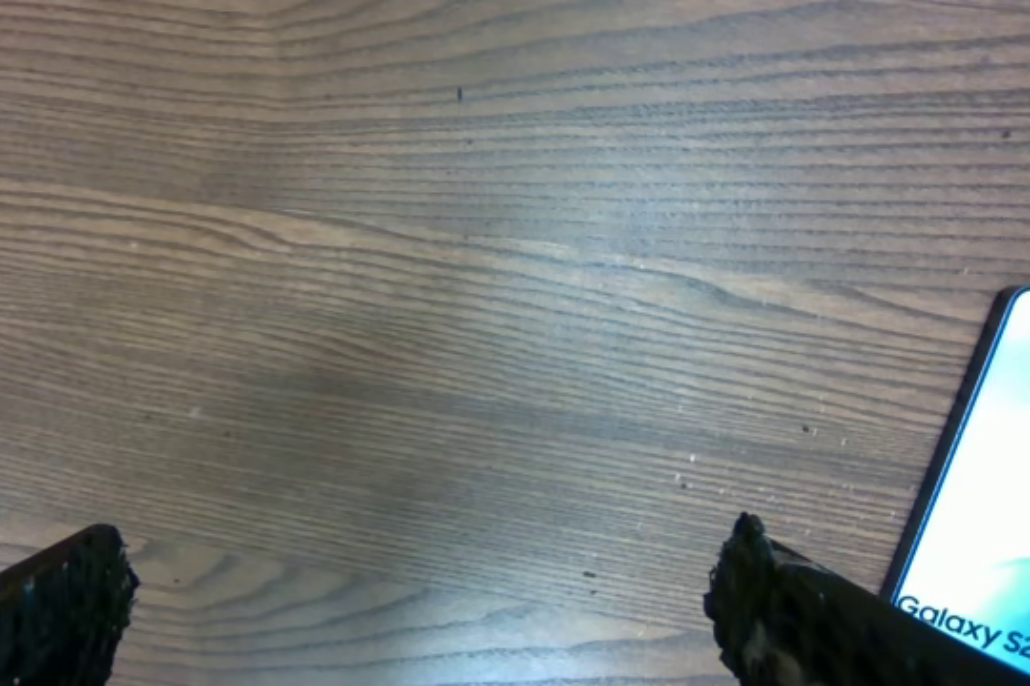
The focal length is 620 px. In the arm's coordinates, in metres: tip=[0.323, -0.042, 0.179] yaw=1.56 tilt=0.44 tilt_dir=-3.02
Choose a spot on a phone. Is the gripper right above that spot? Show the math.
Phone: pixel (962, 582)
Where the gripper would land: (456, 409)
Offset right in the picture ≈ 0.218 m
Offset up in the picture ≈ -0.071 m
Picture right, in the arm's axes = (cos(yaw), sin(yaw)) = (cos(1.56), sin(1.56)) = (0.011, 1.000)
Picture up, in the arm's axes = (-sin(yaw), cos(yaw)) = (-1.000, 0.011)
Move = offset right × picture right + offset up × picture up = 0.218 × (0.011, 1.000) + (-0.071) × (-1.000, 0.011) = (0.073, 0.217) m
Target = tip + move = (0.323, -0.042) + (0.073, 0.217) = (0.396, 0.175) m
Length of the move = √(0.073² + 0.217²) = 0.229 m
Lined up (within 0.02 m)? 0.229 ≥ 0.02, so no
